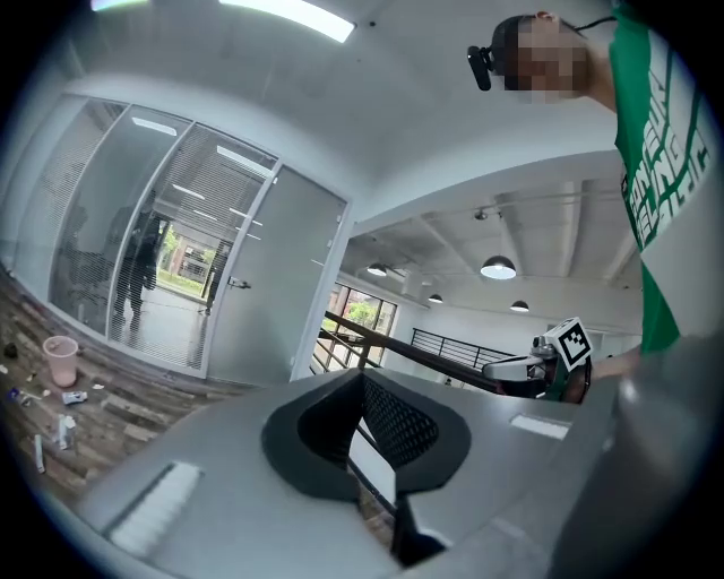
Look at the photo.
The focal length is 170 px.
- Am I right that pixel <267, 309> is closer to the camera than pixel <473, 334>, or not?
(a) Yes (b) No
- a
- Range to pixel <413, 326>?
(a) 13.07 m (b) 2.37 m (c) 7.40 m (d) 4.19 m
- c
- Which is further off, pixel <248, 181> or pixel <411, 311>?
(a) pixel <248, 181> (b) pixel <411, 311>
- b
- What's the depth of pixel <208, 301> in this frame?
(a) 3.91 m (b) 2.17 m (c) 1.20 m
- c
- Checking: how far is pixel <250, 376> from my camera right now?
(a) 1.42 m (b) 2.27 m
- a
